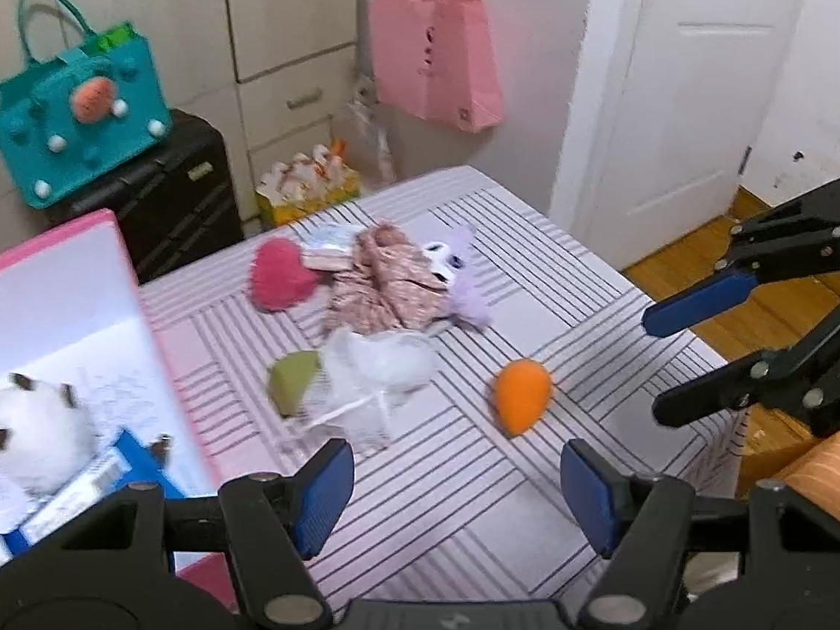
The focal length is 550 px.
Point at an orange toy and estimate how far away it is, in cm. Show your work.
Position in the image: (521, 396)
Opposite edges: (494, 420), (546, 369)
Size in pixels = √((546 − 494)² + (420 − 369)²) = 73 px
True size ≈ 4.9 cm
Distance = focal length × true size ÷ size in pixels = 550 × 4.9 ÷ 73 = 36.9 cm
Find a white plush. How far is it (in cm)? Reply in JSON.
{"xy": [36, 431], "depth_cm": 26.9}
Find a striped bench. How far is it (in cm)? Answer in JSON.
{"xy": [490, 516], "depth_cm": 33.1}
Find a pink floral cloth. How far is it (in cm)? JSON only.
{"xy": [383, 284], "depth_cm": 39.4}
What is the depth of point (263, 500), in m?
0.094
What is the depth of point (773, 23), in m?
1.135
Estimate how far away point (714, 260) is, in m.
1.570
